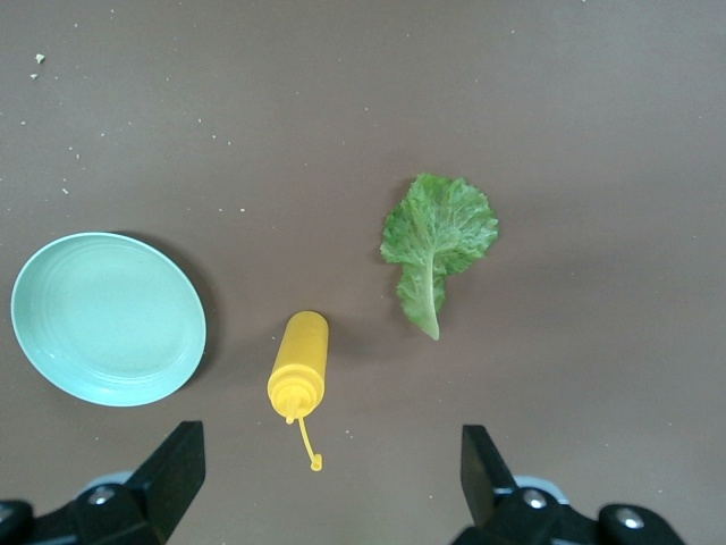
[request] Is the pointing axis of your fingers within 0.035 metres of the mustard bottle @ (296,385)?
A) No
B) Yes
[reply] A
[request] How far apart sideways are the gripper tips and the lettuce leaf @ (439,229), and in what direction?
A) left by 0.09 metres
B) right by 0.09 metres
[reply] B
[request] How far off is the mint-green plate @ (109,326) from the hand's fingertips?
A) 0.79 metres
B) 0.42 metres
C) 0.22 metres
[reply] B
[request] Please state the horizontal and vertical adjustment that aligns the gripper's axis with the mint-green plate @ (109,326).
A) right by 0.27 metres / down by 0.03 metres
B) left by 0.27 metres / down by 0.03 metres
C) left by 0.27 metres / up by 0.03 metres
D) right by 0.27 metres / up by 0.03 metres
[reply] B
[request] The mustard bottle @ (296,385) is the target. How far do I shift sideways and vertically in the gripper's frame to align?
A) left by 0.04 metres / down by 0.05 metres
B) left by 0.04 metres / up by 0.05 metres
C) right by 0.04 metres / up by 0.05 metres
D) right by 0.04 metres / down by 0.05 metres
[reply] A
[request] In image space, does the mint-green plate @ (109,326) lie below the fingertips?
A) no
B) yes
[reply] A
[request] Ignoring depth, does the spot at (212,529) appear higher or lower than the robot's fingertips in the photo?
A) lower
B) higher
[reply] A
